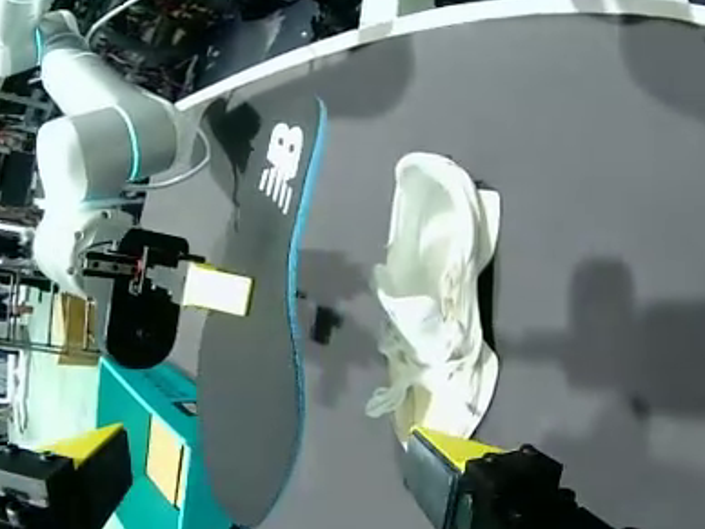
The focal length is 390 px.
> In this picture, how far from the camera is the surface at (417,251) in m?
0.374 meters
> Depth comparison between the surface at (117,264) and the surface at (498,371): which is farther?
the surface at (498,371)
> Compute the depth of the surface at (119,142) in camera coordinates. Measure in m.
0.337 meters
> How far does the surface at (571,479) lie from the point of view of this shot in m?
0.286 meters
> Quick one: depth of the surface at (362,49) in m?
0.541 meters
> What's the straight distance from the surface at (498,371) over to the surface at (362,49) in m?
0.493 meters
